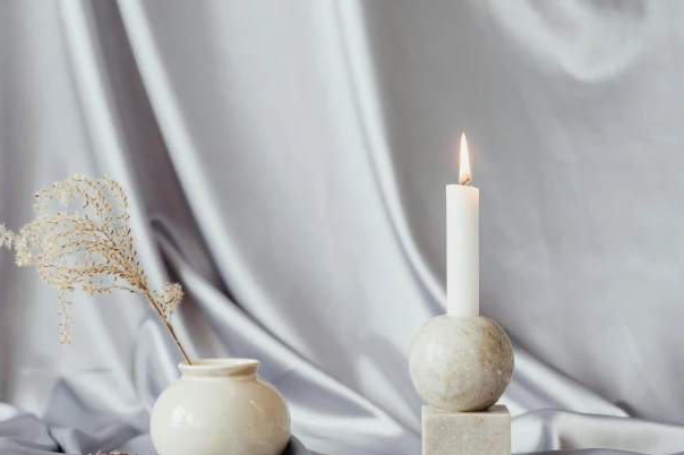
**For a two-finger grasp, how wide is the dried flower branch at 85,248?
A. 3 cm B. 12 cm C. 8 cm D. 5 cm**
B

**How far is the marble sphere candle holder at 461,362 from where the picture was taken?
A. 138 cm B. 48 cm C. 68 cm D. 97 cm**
D

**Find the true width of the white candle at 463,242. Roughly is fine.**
2 cm

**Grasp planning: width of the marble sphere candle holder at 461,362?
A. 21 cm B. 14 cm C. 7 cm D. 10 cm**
C

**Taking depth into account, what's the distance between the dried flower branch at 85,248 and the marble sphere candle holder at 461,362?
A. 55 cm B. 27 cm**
B

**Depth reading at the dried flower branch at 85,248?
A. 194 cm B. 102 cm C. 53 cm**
B

